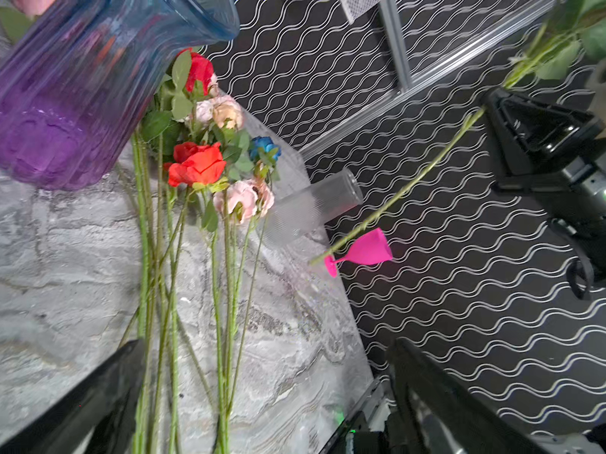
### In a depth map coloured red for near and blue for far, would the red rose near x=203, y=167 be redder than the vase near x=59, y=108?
no

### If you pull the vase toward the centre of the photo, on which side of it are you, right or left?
right

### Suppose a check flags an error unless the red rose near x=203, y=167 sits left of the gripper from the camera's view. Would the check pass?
yes

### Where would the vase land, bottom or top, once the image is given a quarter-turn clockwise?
top

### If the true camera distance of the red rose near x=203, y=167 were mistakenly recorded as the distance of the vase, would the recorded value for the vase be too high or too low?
too high

